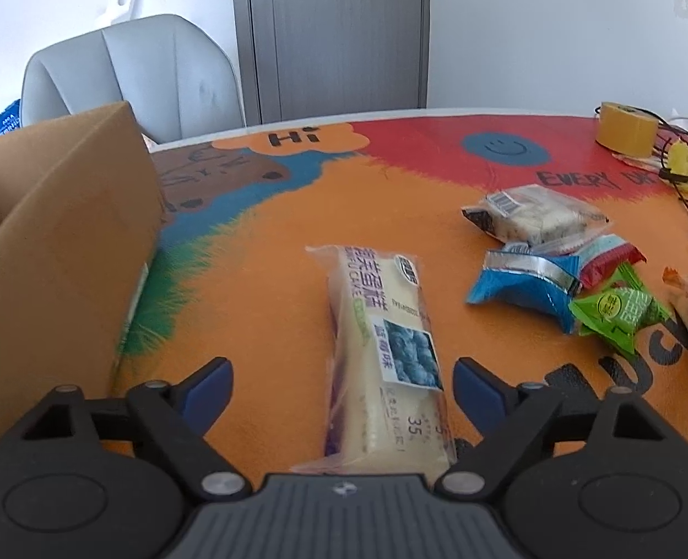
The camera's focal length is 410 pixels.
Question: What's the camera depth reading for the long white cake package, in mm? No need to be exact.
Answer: 146mm

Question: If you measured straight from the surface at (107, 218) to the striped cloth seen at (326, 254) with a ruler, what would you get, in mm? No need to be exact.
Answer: not in the image

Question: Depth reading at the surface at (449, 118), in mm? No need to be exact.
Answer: 453mm

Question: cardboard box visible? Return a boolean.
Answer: true

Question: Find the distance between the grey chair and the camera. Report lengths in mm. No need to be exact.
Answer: 683mm

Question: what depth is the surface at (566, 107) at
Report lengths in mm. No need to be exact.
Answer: 935mm

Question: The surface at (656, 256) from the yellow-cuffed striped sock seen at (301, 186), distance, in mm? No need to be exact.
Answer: no yellow-cuffed striped sock visible

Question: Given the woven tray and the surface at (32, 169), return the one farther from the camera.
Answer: woven tray not found

